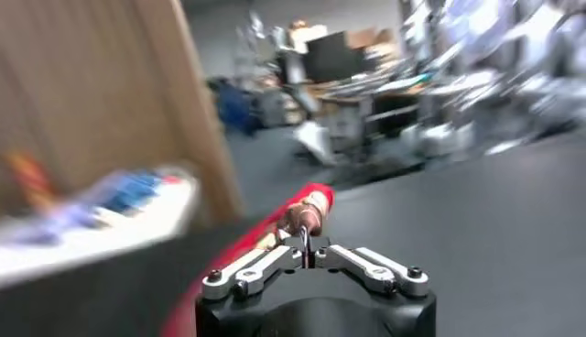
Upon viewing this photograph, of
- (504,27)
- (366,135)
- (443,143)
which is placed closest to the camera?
(504,27)

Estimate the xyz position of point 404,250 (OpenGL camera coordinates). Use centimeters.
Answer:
(15.9, -11.0, -42.9)

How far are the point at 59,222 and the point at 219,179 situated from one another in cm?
48.3

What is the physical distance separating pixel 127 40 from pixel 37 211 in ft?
2.283

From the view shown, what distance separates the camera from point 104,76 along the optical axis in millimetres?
1157

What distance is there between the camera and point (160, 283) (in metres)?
0.481

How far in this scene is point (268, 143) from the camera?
4950mm

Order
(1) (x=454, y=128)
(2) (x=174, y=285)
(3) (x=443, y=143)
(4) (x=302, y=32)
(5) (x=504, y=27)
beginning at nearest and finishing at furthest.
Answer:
1. (2) (x=174, y=285)
2. (5) (x=504, y=27)
3. (1) (x=454, y=128)
4. (3) (x=443, y=143)
5. (4) (x=302, y=32)

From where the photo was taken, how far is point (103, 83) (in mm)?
1167

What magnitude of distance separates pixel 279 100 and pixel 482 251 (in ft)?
18.717

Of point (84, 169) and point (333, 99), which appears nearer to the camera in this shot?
point (84, 169)

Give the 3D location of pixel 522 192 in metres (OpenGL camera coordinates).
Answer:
(0.385, -0.033, -0.502)

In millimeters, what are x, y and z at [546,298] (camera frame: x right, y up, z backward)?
(260, -129, -307)

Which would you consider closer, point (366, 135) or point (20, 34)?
point (20, 34)

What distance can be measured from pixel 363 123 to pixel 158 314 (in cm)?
200.8

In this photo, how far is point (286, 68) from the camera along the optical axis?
2.954m

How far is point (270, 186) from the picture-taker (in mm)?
3065

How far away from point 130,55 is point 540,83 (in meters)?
1.825

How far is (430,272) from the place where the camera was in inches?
14.88

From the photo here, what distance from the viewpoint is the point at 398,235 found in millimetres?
465

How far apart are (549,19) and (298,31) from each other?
17.728ft

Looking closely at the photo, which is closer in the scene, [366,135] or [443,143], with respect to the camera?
[366,135]

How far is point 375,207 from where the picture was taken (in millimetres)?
564
